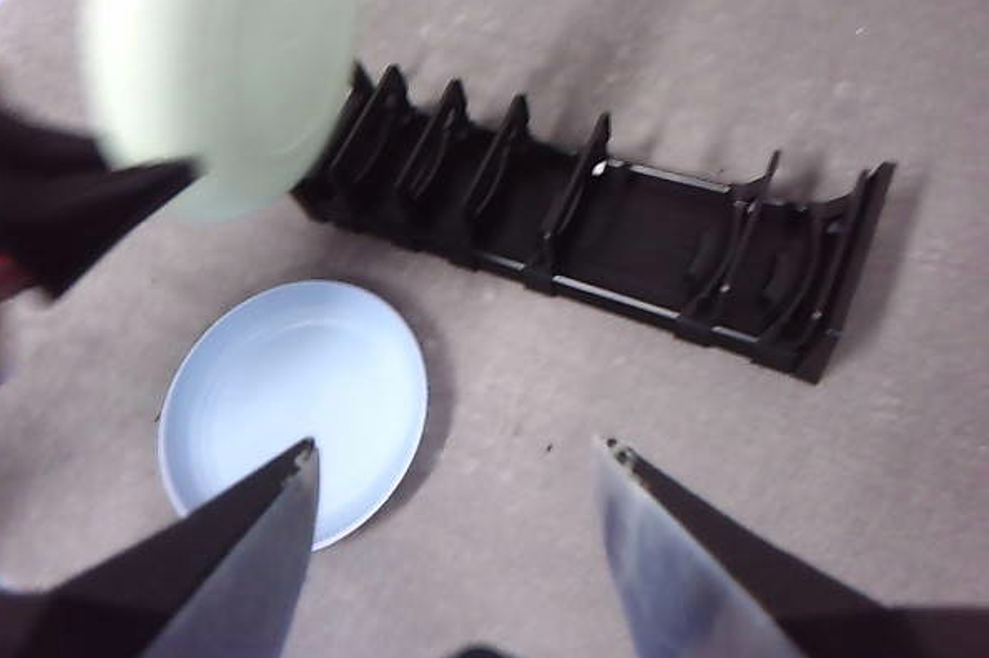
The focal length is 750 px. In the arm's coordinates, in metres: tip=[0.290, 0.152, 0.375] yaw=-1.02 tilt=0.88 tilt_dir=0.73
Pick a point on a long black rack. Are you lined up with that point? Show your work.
Long black rack: pixel (592, 233)
Where the gripper would land if lowered straight down: (591, 637)
Offset right in the picture ≈ 0.020 m
Offset up in the picture ≈ 0.266 m
Picture right, in the arm's axes = (cos(yaw), sin(yaw)) = (cos(-1.02), sin(-1.02)) = (0.523, -0.852)
Picture up, in the arm's axes = (-sin(yaw), cos(yaw)) = (0.852, 0.523)
Move = offset right × picture right + offset up × picture up = 0.020 × (0.523, -0.852) + 0.266 × (0.852, 0.523) = (0.237, 0.122) m
Target = tip + move = (0.290, 0.152) + (0.237, 0.122) = (0.527, 0.274) m
Distance to move = √(0.237² + 0.122²) = 0.267 m
Lined up (within 0.02 m)? 0.267 ≥ 0.02, so no
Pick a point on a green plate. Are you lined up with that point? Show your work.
Green plate: pixel (216, 58)
Where the gripper would land if lowered straight down: (591, 637)
Offset right in the picture ≈ -0.148 m
Offset up in the picture ≈ 0.238 m
Picture right, in the arm's axes = (cos(yaw), sin(yaw)) = (cos(-1.02), sin(-1.02)) = (0.523, -0.852)
Picture up, in the arm's axes = (-sin(yaw), cos(yaw)) = (0.852, 0.523)
Move = offset right × picture right + offset up × picture up = -0.148 × (0.523, -0.852) + 0.238 × (0.852, 0.523) = (0.125, 0.251) m
Target = tip + move = (0.290, 0.152) + (0.125, 0.251) = (0.415, 0.403) m
Distance to move = √(0.125² + 0.251²) = 0.280 m
Lined up (within 0.02 m)? 0.280 ≥ 0.02, so no
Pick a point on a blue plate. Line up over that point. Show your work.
Blue plate: pixel (291, 407)
Where the gripper would land if lowered straight down: (591, 637)
Offset right in the picture ≈ -0.207 m
Offset up in the picture ≈ 0.155 m
Picture right, in the arm's axes = (cos(yaw), sin(yaw)) = (cos(-1.02), sin(-1.02)) = (0.523, -0.852)
Picture up, in the arm's axes = (-sin(yaw), cos(yaw)) = (0.852, 0.523)
Move = offset right × picture right + offset up × picture up = -0.207 × (0.523, -0.852) + 0.155 × (0.852, 0.523) = (0.024, 0.257) m
Target = tip + move = (0.290, 0.152) + (0.024, 0.257) = (0.314, 0.409) m
Distance to move = √(0.024² + 0.257²) = 0.258 m
Lined up to begin with (within 0.02 m)? 0.258 ≥ 0.02, so no
